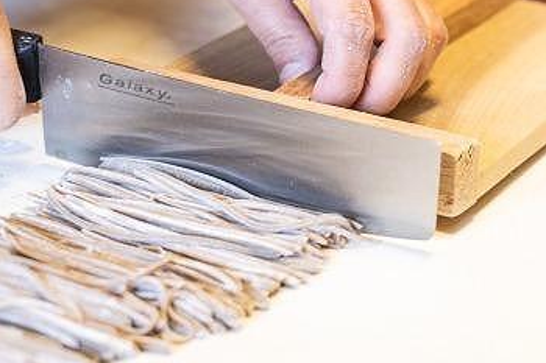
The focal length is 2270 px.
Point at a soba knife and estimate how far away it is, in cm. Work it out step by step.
Pixel: (234, 137)
Endpoints: (22, 75), (437, 193)
Size in the image = sqrt((437 - 22)^2 + (193 - 75)^2) = 431 px
Real size: about 22.5 cm
Depth = focal length * real size / size in the image = 2270 * 22.5 / 431 = 118.5 cm
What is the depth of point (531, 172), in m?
1.248
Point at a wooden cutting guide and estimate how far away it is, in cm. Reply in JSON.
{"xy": [482, 78], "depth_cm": 131.2}
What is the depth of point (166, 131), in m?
1.202
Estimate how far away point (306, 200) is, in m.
1.187
